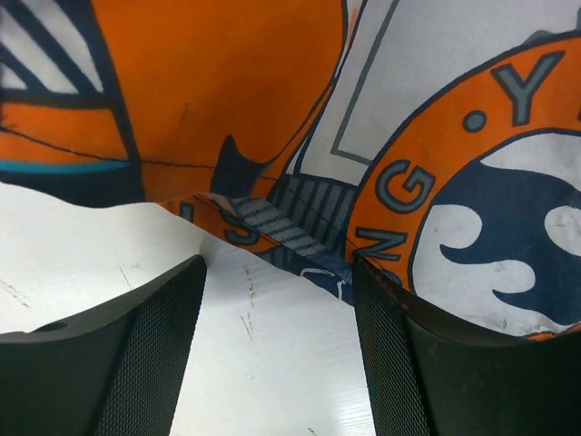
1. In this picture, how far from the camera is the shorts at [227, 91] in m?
Around 0.074m.
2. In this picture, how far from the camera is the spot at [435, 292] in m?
Around 0.154m.
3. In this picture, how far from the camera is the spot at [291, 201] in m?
Around 0.127m.
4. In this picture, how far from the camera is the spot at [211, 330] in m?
Around 0.177m.
